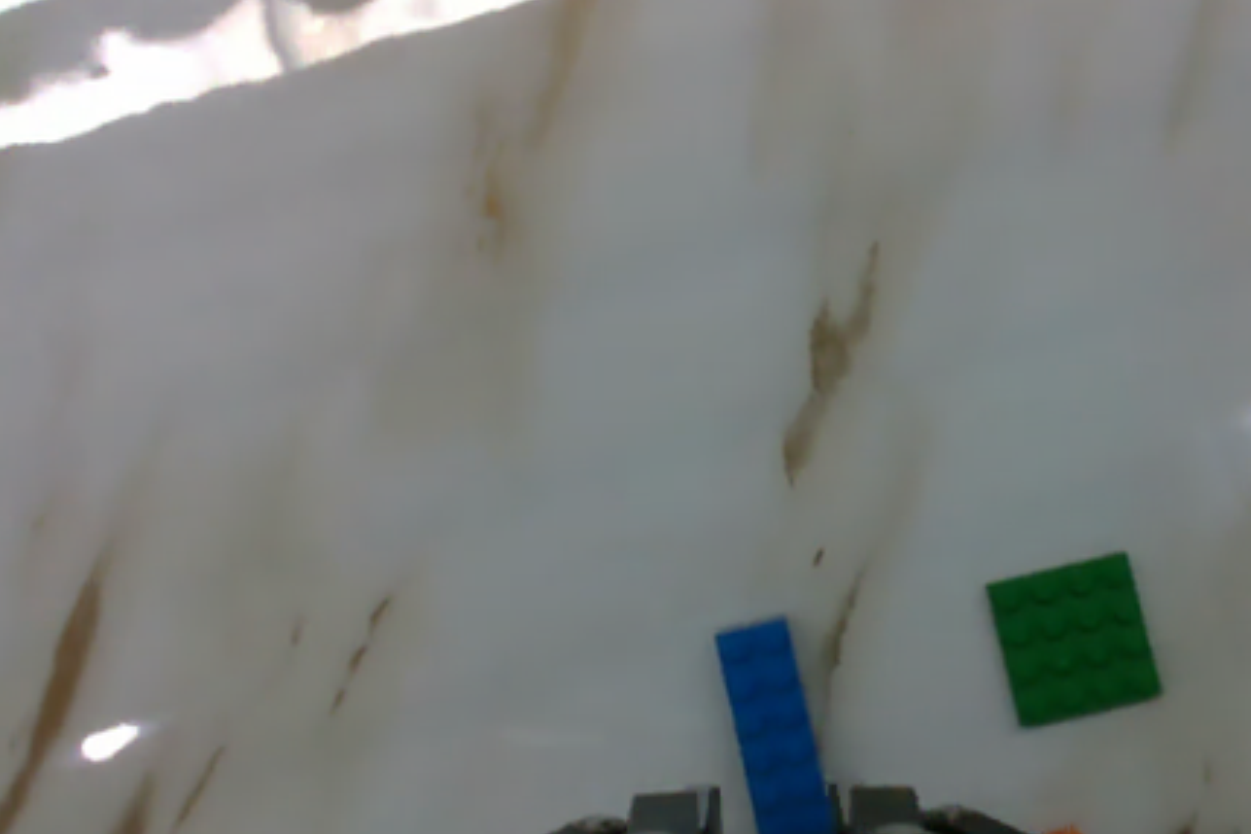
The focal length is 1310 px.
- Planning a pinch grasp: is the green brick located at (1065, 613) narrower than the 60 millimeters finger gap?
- yes
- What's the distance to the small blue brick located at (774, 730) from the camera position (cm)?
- 28.3 centimeters from the camera.
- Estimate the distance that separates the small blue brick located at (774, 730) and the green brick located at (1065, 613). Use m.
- 0.069 meters
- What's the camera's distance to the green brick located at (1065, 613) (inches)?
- Depth: 11.4 inches.
